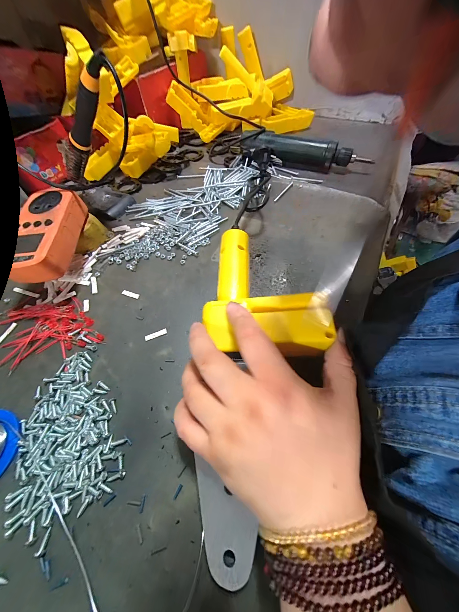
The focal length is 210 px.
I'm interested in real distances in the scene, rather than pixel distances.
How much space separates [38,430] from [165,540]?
0.471 feet

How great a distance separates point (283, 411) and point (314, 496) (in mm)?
44

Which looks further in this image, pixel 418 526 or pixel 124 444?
pixel 124 444

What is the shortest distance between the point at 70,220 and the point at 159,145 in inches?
11.00

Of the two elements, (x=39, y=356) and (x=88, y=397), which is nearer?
(x=88, y=397)

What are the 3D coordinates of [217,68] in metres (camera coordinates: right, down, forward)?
(-0.033, -0.649, 0.569)

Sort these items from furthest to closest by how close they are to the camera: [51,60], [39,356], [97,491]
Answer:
[51,60] → [39,356] → [97,491]

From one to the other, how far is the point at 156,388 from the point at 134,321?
8.6cm

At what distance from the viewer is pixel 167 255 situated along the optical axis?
0.300 meters

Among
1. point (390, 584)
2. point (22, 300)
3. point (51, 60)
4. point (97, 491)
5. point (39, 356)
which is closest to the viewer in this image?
point (390, 584)

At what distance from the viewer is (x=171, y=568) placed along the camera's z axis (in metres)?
0.139

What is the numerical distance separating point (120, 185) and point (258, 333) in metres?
0.442

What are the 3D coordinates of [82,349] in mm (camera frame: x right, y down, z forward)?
(-162, 48, 229)

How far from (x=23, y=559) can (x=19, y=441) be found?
0.262ft

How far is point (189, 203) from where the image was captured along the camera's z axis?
0.354 metres

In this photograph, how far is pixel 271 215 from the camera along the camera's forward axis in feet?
1.085

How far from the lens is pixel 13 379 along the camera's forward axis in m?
0.217

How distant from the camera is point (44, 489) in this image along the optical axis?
0.164 meters

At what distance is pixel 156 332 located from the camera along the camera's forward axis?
23.4 cm

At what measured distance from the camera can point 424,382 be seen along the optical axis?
129mm

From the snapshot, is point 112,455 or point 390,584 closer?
point 390,584

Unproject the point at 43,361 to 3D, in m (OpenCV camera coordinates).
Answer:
(-0.201, 0.060, 0.226)

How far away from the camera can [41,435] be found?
186 mm
